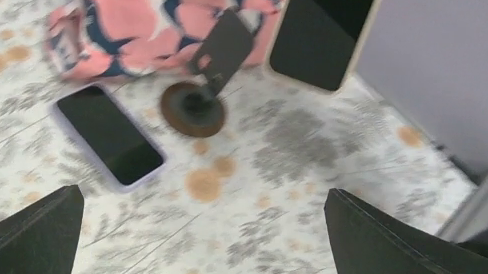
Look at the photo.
Operator: How far off is the phone stand at (x=193, y=113) from whoever took this picture, in m? Leave out the unit.
Robot: 0.58
Operator: lateral offset of the phone stand at (x=193, y=113) from the gripper fingers, in m?
Robot: left 0.02
